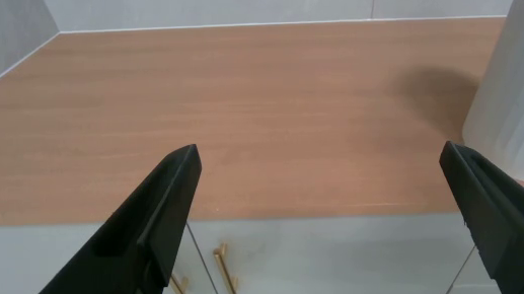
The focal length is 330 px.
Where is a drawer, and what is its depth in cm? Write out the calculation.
Location: (343, 276)
Edge pixels: (213, 281), (456, 273)
Size in the image = √((456 - 213)² + (281 - 273)²) = 243 px
Actual size ≈ 40.1 cm
Distance from the camera = focal length × actual size / size in the image = 330 × 40.1 / 243 = 54.5 cm
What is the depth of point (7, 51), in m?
0.688
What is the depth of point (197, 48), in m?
0.747
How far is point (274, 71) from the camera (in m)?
0.651
